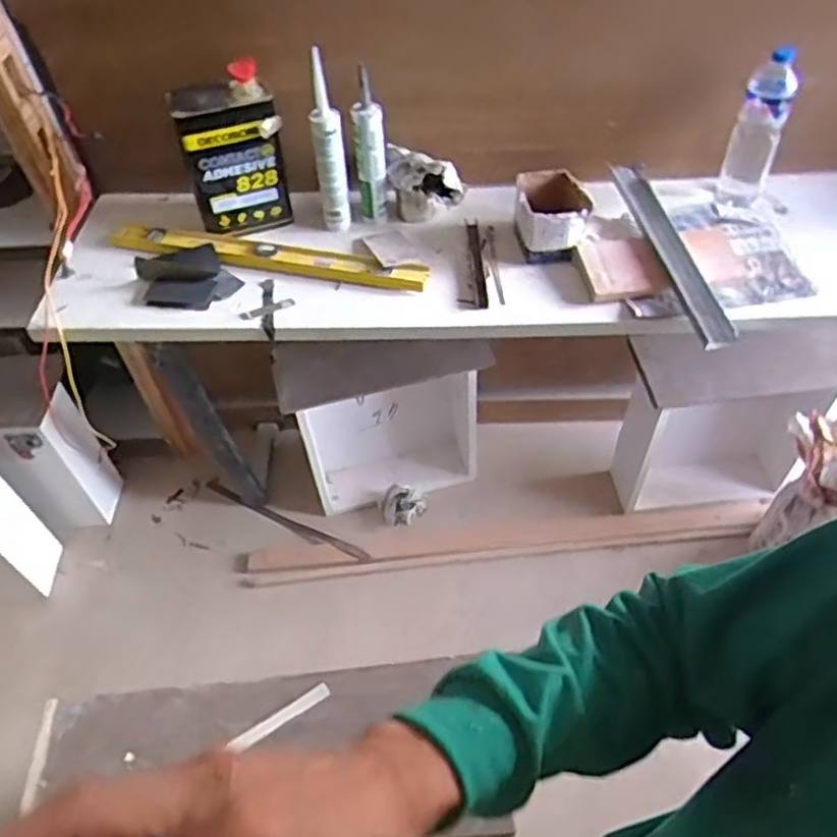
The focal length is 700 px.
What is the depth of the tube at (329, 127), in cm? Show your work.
Edge pixels: (314, 45), (341, 231)
Real size ≈ 33.2 cm
Size in the image = √((341 - 314)² + (231 - 45)²) = 188 px
Distance = focal length × real size / size in the image = 700 × 33.2 / 188 = 123.6 cm
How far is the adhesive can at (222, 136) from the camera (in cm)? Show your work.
Edge pixels: (233, 61), (282, 225)
Real size ≈ 30.9 cm
Size in the image = √((282 - 233)² + (225 - 61)²) = 171 px
Distance = focal length × real size / size in the image = 700 × 30.9 / 171 = 126.5 cm
